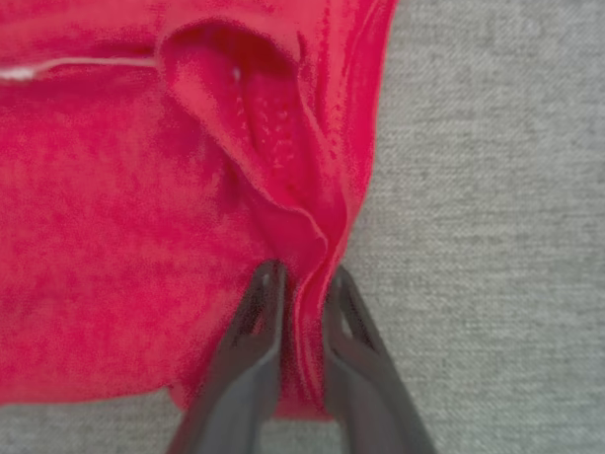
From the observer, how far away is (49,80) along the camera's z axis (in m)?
0.092

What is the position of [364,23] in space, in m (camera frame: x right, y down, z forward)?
(0.012, -0.039, 0.093)

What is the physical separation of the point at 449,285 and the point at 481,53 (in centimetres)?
4.6

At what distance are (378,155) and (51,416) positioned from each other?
8.2cm

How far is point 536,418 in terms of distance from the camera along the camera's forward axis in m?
0.095

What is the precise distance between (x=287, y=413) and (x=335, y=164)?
0.048m

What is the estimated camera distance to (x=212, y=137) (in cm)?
9.3

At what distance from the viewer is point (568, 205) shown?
96 mm

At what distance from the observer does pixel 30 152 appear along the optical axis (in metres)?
0.092

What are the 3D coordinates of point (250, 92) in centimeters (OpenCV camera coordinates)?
(-1.0, -2.6, 9.4)

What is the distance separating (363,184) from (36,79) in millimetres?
67

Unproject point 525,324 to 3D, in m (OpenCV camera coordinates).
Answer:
(0.043, 0.019, 0.095)

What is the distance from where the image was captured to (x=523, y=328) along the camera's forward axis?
9.5cm

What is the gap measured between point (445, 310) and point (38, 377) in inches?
3.16

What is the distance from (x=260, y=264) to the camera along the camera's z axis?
9.3 cm

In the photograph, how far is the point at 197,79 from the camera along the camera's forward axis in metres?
0.089

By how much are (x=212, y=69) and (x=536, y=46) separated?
0.209 ft

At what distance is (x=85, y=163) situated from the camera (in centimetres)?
9.2
